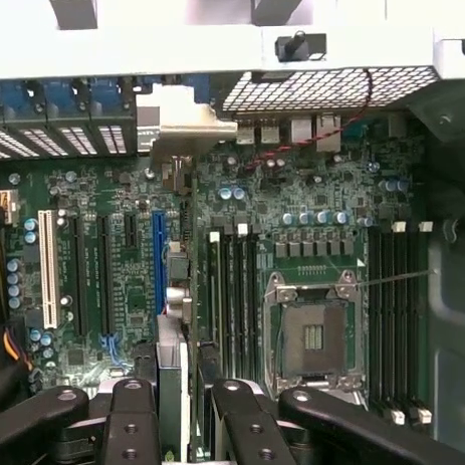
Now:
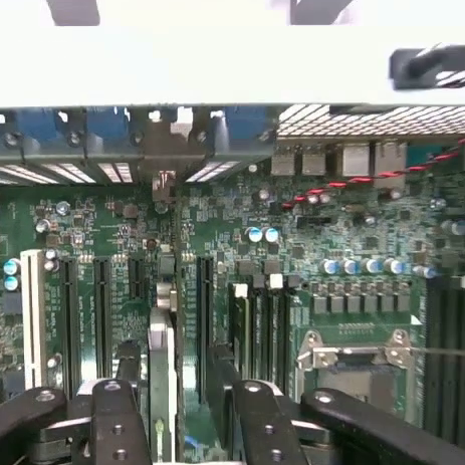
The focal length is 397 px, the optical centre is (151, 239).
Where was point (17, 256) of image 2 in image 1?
[35, 216]
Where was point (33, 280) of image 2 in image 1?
[48, 234]
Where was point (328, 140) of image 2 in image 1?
[278, 114]
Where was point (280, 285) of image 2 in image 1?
[246, 232]
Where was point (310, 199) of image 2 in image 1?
[269, 163]
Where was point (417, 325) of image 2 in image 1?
[362, 267]
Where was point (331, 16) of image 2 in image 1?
[284, 18]
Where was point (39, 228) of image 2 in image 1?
[52, 193]
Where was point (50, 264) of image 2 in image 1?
[62, 221]
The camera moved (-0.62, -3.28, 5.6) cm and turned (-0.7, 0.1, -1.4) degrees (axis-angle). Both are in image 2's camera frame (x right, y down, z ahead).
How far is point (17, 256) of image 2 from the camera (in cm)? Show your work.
Same point in image 1: (35, 216)
Lens distortion: small
With the camera's turn undone = (35, 216) rotated by (0.7, -0.1, 1.4) degrees = (35, 208)
Disparity in y = 208 - 256 = -48 px
Pixels from centre = 208 - 239 = -31 px
Depth = (focal length * move down - pixels from centre * move ahead) / disparity = (397 * (-3.28) - (-31) * 5.6) / (-48) = (-1302.16 - (-173.6)) / (-48) = -1128.56 / (-48) = 23.5 cm
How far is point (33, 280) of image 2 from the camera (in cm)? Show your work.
Same point in image 1: (48, 234)
Lens distortion: small
With the camera's turn undone = (48, 234) rotated by (0.7, -0.1, 1.4) degrees = (47, 227)
Disparity in y = 227 - 280 = -53 px
Pixels from centre = 227 - 239 = -12 px
Depth = (focal length * move down - pixels from centre * move ahead) / disparity = (397 * (-3.28) - (-12) * 5.6) / (-53) = (-1302.16 - (-67.2)) / (-53) = -1234.96 / (-53) = 23.3 cm
